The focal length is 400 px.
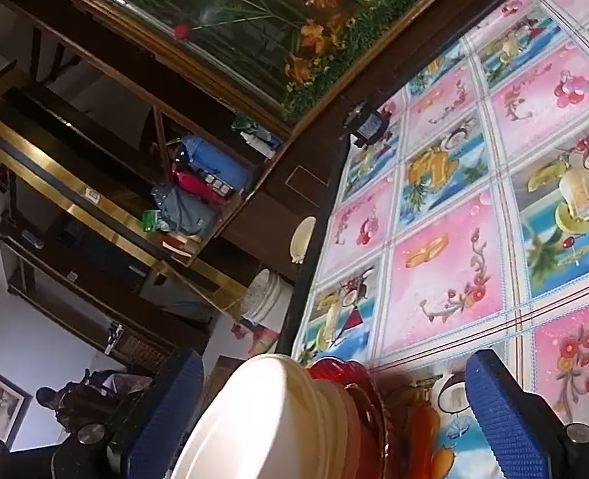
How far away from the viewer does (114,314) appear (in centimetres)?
353.7

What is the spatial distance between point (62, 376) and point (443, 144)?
497.8cm

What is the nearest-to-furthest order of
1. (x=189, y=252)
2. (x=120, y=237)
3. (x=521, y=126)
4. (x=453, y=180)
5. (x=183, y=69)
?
(x=521, y=126)
(x=453, y=180)
(x=183, y=69)
(x=189, y=252)
(x=120, y=237)

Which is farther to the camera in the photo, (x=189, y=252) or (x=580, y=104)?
(x=189, y=252)

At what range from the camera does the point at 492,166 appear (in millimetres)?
327

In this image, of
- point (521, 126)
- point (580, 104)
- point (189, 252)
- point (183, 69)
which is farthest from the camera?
point (189, 252)

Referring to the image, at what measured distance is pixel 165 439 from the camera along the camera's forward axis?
0.278 ft

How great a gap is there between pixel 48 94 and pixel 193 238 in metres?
1.401

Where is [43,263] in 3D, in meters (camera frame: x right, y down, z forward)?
(-2.423, 0.217, 3.259)

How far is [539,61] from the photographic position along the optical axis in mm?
336

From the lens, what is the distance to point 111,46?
1.533 meters

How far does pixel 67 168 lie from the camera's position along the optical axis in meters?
1.986

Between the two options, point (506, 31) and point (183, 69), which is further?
point (183, 69)

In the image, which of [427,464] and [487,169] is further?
[487,169]

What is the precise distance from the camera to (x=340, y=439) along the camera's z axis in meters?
0.205

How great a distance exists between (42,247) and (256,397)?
391.6 centimetres

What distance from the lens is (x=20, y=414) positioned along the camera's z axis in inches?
141.43

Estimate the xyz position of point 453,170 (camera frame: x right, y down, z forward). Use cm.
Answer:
(16.3, -7.2, 38.2)

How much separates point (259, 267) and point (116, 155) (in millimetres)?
1120

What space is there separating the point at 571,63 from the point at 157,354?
4197 millimetres

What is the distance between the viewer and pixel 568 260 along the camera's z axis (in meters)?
0.205

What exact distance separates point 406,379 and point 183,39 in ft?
5.111

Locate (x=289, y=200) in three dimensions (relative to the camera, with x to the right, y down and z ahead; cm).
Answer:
(-2.1, -16.3, 165.1)
